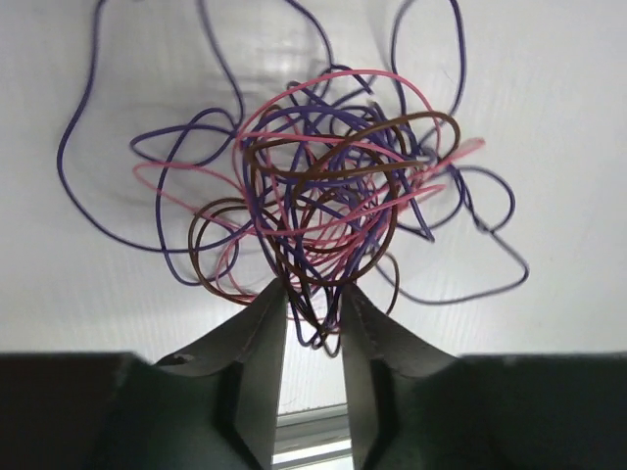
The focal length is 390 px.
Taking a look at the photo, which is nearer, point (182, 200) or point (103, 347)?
point (182, 200)

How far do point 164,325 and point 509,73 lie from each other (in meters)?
0.220

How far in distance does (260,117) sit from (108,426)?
0.152 m

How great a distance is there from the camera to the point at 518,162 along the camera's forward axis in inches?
8.28

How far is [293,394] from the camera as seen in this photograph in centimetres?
25.6

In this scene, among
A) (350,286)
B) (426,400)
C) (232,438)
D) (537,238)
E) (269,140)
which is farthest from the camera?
(537,238)

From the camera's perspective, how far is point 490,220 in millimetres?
225

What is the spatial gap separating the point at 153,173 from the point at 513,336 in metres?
0.275

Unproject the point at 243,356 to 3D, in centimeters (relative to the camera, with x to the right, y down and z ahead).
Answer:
(-1.1, 2.1, 7.4)

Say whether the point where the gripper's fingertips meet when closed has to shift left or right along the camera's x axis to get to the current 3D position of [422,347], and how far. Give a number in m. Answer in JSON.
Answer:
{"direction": "right", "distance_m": 0.027}

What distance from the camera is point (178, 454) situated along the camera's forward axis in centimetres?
4.6

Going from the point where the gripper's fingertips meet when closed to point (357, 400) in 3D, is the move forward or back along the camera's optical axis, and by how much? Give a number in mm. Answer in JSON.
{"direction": "back", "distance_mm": 67}

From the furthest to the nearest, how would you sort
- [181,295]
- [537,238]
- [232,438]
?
[537,238] → [181,295] → [232,438]

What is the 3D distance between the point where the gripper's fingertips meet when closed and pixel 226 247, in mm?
58

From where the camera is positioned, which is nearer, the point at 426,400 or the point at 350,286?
the point at 426,400

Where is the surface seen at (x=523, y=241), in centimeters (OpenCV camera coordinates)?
(14.3, -0.5, 24.0)

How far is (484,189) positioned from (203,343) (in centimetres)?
18.8

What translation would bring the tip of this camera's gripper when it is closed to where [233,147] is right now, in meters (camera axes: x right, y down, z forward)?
(-0.029, -0.062, 0.019)

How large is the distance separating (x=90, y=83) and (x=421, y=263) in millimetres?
188

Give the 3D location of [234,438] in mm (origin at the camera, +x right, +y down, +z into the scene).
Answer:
(-11, 31, 63)

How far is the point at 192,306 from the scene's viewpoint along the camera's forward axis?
0.665 feet

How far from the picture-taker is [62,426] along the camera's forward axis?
3.0cm

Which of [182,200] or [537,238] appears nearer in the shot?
[182,200]

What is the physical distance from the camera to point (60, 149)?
0.501ft

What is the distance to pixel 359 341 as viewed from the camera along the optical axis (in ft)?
0.280

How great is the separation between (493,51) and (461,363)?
0.196 metres

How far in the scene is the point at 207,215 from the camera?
181 millimetres
